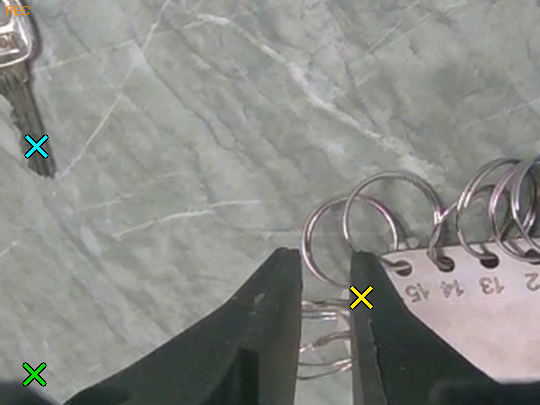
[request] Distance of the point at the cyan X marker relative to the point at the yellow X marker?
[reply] The segment joining the point at the yellow X marker and the point at the cyan X marker has a length of 13.2 cm.
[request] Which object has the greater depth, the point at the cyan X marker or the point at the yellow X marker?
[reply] Checking the point at the cyan X marker against the point at the yellow X marker, the farther from the camera turns out to be the point at the cyan X marker.
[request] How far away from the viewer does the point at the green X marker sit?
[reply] Looking through the camera, the point at the green X marker is about 25.2 cm away.
